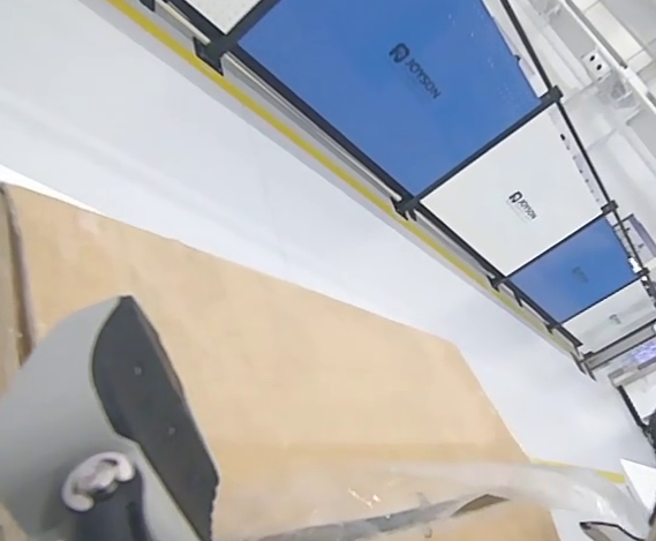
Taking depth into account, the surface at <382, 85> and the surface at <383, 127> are 24 centimeters apart.
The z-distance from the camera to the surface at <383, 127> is 293 centimeters.
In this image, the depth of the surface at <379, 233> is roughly 291 centimeters.
